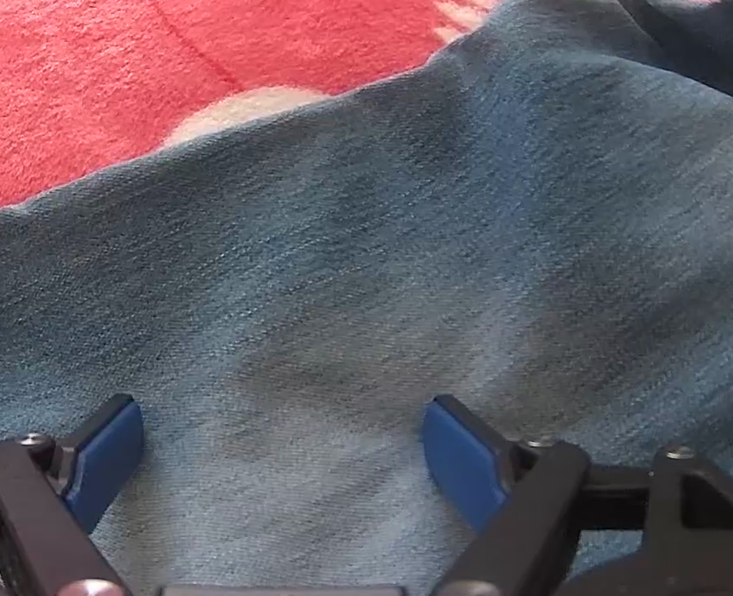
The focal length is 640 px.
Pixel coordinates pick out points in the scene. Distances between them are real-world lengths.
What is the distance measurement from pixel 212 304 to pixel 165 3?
149 millimetres

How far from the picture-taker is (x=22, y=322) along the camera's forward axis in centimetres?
15.7

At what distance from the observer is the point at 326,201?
0.174 meters

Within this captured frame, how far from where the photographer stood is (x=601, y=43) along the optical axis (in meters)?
0.195

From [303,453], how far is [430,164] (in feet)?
0.287

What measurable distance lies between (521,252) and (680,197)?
0.053m

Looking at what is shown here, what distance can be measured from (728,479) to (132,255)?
0.488 feet

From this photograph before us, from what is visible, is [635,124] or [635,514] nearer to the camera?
[635,514]

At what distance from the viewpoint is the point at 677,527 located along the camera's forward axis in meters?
0.076

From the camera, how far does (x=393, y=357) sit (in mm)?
159

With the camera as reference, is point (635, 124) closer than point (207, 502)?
No

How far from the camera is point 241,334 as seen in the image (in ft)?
0.521

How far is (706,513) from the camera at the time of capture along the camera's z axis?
3.33 inches

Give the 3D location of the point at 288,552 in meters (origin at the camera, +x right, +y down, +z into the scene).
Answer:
(-0.016, 0.058, 0.136)

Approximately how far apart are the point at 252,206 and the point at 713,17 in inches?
6.60

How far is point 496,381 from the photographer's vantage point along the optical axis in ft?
0.509

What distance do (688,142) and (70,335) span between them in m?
0.188

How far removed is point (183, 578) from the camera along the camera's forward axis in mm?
132

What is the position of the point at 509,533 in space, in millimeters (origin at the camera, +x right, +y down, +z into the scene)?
(19, 30, 77)

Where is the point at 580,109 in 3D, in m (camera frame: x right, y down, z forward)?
(0.066, -0.055, 0.180)

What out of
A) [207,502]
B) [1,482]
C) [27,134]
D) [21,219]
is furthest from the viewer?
[27,134]

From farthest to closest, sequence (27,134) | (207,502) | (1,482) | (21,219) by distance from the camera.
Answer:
1. (27,134)
2. (21,219)
3. (207,502)
4. (1,482)
